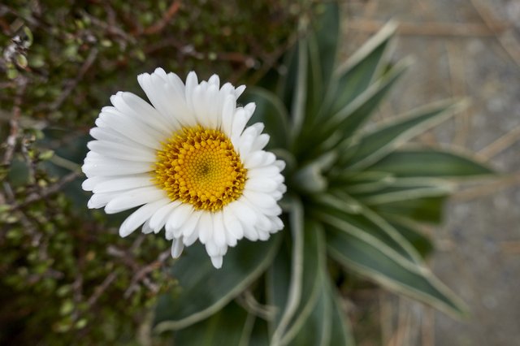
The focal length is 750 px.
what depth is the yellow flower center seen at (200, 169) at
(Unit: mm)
163 mm
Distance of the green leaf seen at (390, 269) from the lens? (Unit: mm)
222 mm
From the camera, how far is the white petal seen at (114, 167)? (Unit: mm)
151 mm
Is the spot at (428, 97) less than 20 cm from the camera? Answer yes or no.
No
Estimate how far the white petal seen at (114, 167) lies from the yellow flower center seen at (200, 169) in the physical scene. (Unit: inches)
0.8 in
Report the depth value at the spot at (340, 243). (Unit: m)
0.232 m
